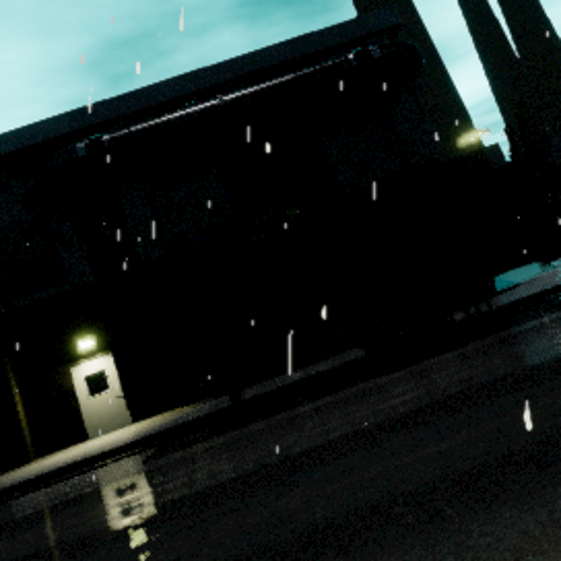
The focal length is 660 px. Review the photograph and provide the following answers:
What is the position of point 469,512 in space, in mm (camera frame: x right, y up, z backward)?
(1674, -1967, -6388)

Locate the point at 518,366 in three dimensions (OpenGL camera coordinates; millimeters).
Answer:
(3994, -1304, -11585)

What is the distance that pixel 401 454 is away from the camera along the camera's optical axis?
29.5 feet

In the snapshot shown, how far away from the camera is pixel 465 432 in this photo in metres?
8.92

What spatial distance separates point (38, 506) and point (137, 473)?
2.38 m

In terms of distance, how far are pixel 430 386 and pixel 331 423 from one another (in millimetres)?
1919

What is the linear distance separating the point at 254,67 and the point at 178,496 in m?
15.4

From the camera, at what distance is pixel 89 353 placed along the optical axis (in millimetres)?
23076

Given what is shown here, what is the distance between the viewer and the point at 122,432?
21.8 metres

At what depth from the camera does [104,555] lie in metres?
9.47

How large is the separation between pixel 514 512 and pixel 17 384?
20.1 m

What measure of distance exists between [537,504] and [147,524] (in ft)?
19.9

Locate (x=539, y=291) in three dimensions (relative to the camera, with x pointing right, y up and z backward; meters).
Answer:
(7.04, -0.13, -18.40)

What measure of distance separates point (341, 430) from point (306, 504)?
3.41m

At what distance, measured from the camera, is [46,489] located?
17.4 metres

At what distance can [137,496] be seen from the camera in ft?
41.2

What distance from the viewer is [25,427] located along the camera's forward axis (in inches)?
895

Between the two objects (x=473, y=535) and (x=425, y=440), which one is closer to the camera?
(x=473, y=535)

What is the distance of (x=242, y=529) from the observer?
27.5ft
